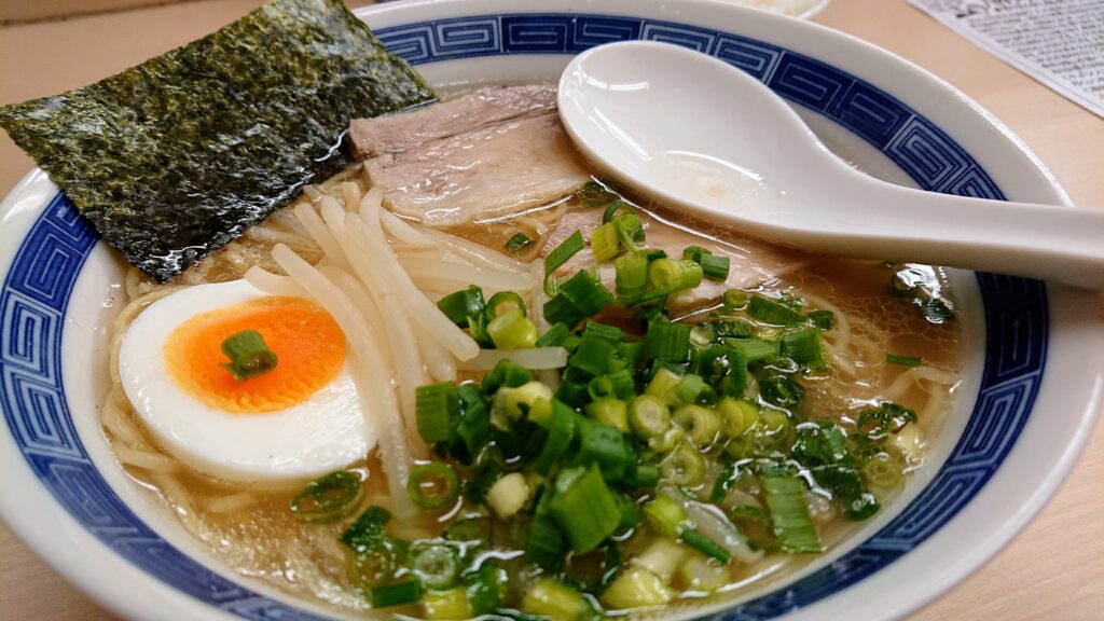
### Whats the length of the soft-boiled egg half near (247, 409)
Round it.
Approximately 5 cm

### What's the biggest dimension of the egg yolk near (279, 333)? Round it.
Approximately 3 cm

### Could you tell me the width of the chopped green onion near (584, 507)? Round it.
Approximately 1 cm

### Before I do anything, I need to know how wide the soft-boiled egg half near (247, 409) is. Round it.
Approximately 4 cm

